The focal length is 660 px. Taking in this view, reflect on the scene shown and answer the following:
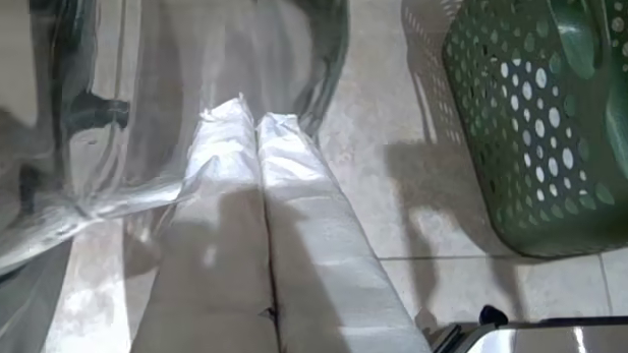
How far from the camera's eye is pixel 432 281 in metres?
0.823

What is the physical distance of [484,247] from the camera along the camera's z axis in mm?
846

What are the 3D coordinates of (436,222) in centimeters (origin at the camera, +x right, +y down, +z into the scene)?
(14.2, 5.5, 84.6)

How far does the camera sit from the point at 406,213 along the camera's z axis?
2.761 ft

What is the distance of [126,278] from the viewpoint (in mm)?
755

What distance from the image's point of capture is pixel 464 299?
0.824 meters

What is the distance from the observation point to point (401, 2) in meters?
0.925

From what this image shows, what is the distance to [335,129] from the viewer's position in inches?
33.86

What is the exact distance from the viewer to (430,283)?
0.823 m

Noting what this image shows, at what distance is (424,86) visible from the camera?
895mm
